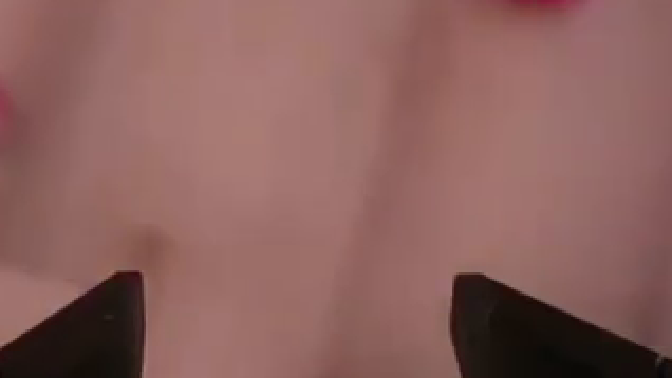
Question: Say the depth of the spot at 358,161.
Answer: 27.0 centimeters

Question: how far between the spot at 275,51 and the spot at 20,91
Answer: 9.6 centimeters

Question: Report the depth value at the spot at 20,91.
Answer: 23.5 centimeters

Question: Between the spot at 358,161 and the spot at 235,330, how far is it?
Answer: 8.0 centimeters

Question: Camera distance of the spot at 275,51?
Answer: 26.1 centimeters

